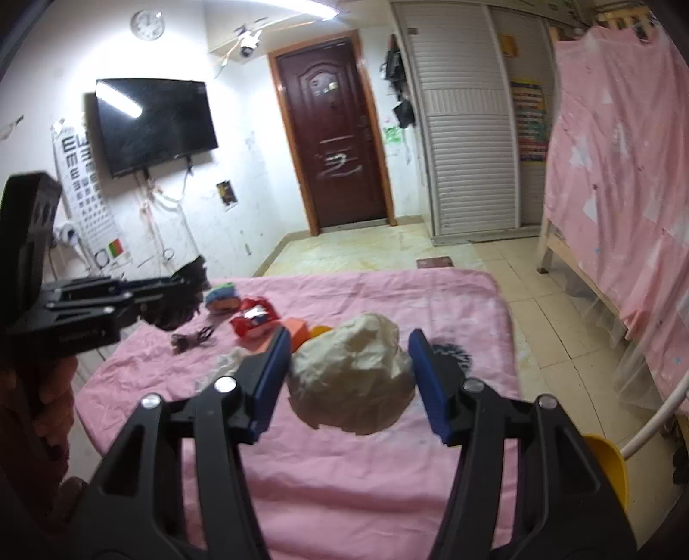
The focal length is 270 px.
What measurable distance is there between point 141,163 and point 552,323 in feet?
7.433

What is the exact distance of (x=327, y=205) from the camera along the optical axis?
270.8 cm

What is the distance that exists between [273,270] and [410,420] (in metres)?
2.228

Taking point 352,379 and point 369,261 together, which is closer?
point 352,379

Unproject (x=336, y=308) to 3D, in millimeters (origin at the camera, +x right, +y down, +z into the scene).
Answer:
(-16, 47, 333)

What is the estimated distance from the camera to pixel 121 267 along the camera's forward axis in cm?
89.0

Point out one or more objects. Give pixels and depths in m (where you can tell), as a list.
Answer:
- yellow container (606, 466)
- cream crumpled paper wad (351, 379): 0.091 m
- red wrapper (254, 321): 0.302 m
- orange box (297, 330): 0.278 m

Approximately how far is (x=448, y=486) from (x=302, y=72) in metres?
2.920

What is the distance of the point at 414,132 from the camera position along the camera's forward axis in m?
1.798

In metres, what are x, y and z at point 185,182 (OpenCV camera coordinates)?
(-1.023, -0.554, 1.360)

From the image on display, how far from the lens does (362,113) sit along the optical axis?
7.414ft

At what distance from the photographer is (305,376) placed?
0.094 meters

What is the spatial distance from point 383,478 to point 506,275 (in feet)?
5.617

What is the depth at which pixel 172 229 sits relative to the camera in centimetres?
124.8

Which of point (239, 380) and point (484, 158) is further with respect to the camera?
point (484, 158)

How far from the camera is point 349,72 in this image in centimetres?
205.1

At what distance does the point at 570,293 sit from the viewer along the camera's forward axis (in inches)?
46.32

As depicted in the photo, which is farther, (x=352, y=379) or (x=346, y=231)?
(x=346, y=231)
